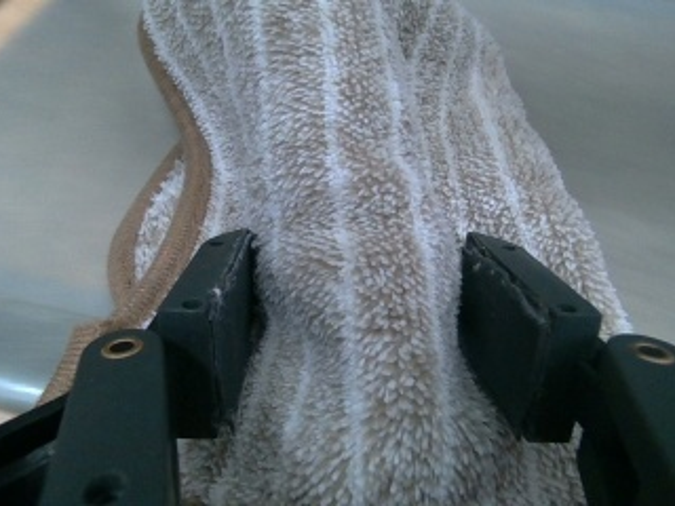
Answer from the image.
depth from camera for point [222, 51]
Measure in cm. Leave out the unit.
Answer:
12.3
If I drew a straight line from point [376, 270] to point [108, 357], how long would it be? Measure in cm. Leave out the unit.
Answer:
4.7
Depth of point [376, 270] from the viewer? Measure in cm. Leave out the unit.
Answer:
8.6
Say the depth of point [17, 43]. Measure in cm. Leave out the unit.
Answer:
17.5
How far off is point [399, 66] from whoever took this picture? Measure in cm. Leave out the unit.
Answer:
12.0
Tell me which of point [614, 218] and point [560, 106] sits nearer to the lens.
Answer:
point [614, 218]
